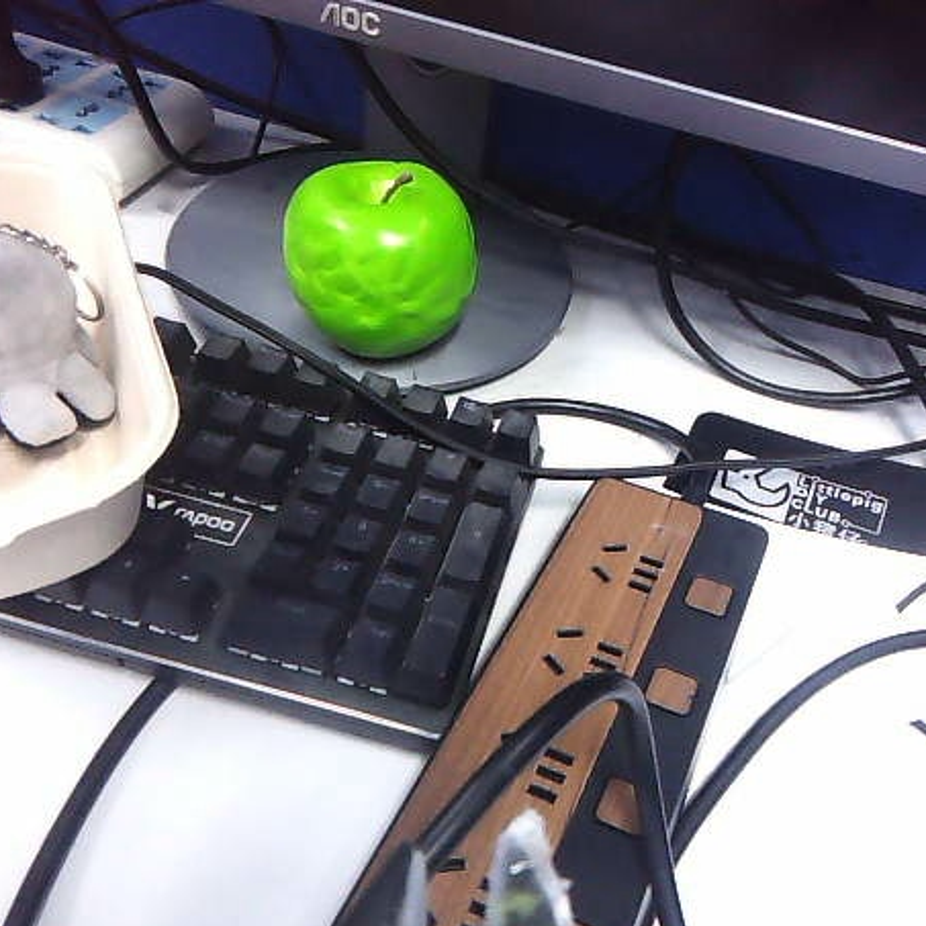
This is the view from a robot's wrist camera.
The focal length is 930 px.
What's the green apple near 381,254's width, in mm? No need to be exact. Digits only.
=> 79
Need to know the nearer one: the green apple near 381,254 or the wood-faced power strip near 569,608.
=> wood-faced power strip
